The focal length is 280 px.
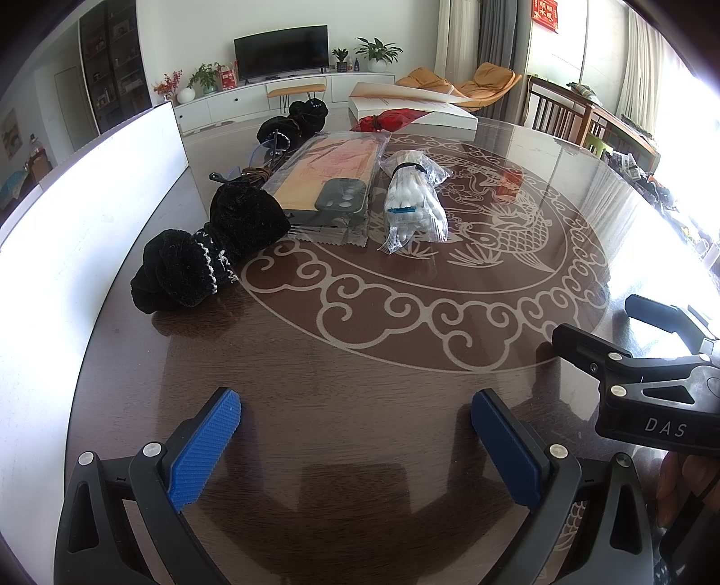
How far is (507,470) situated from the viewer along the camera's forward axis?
7.1cm

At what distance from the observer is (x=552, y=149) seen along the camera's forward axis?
375 millimetres

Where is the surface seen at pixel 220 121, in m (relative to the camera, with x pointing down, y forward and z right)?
(-1.860, 2.017, -1.289)

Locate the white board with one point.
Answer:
[90, 216]

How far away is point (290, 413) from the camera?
0.115 meters

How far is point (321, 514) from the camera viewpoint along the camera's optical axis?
8.9cm

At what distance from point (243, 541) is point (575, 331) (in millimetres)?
182

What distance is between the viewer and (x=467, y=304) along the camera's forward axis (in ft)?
0.484

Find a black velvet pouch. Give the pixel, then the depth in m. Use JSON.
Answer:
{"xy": [212, 252], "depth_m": 0.138}

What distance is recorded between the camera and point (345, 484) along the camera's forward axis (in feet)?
0.317

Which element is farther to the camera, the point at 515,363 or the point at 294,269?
the point at 294,269

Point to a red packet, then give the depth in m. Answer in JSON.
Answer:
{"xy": [387, 120], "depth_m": 0.259}

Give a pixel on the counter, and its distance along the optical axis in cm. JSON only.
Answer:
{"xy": [383, 360], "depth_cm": 12.9}

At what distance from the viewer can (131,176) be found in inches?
6.89

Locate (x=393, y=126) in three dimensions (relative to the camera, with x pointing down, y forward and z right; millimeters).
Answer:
(-208, 258, 46)

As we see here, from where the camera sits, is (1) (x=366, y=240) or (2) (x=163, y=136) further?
(2) (x=163, y=136)

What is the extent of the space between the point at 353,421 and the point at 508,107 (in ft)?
9.127

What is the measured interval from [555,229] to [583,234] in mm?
46

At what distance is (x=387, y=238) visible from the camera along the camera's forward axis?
16.4cm

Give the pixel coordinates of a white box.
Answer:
[414, 106]

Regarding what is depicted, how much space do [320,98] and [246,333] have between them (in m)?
2.765

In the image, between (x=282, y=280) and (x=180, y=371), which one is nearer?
(x=180, y=371)
